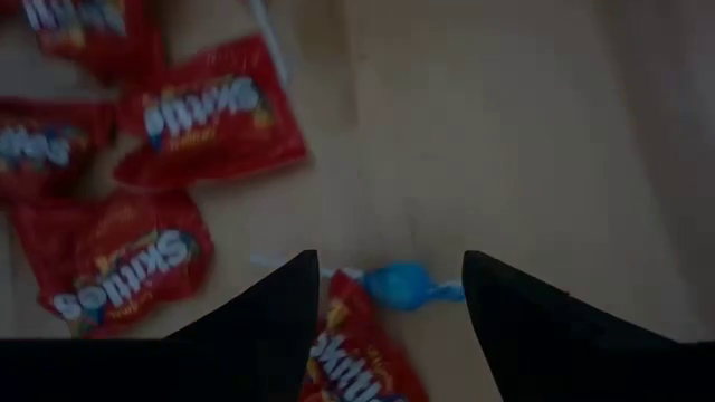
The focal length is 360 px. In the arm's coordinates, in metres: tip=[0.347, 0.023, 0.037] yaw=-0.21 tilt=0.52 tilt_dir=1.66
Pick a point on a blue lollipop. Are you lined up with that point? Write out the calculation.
Blue lollipop: at (402, 285)
Where the gripper would land: (402, 262)
Offset right in the image ~ 0.001 m
Offset up in the image ~ -0.009 m
Image right, in the arm's axes = (cos(yaw), sin(yaw)) = (cos(-0.21), sin(-0.21)) = (0.978, -0.208)
Image up, in the arm's axes = (-sin(yaw), cos(yaw)) = (0.208, 0.978)
Move = offset right * image right + offset up * image up = 0.001 * (0.978, -0.208) + (-0.009) * (0.208, 0.978) = (-0.001, -0.009) m
New position = tip + move = (0.347, 0.023) + (-0.001, -0.009) = (0.346, 0.014) m
Distance to move = sqrt((-0.001)**2 + (-0.009)**2) = 0.009 m
Lined up (within 0.02 m)? 0.009 < 0.02, so yes
